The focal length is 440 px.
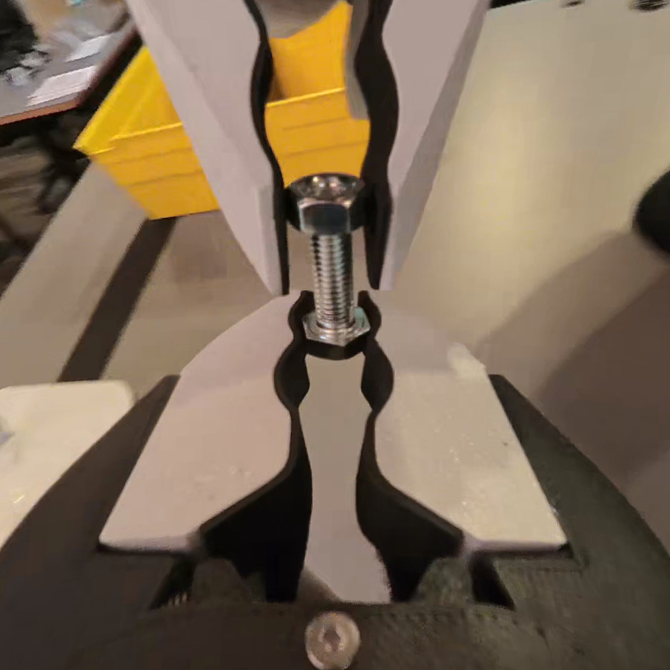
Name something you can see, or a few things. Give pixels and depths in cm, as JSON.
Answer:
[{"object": "nut", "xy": [332, 327], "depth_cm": 10.8}, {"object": "bolt", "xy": [326, 257], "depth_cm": 9.7}]

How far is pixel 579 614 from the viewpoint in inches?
2.16

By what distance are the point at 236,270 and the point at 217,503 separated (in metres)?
0.36

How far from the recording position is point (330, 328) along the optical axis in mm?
109

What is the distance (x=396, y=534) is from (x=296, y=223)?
62 mm

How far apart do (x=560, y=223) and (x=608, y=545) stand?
1.096 ft

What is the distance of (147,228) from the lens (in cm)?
48.4

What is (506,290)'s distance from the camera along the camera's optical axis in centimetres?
32.2

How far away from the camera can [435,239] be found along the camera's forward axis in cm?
36.8

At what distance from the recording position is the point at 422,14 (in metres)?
0.08

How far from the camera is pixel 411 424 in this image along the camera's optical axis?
0.267ft

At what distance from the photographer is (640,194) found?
1.118 ft

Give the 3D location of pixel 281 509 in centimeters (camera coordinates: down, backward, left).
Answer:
(2.8, -7.0, 0.9)

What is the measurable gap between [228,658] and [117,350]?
1.269 ft

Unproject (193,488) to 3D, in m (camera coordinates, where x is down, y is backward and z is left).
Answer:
(0.024, -0.070, 0.023)
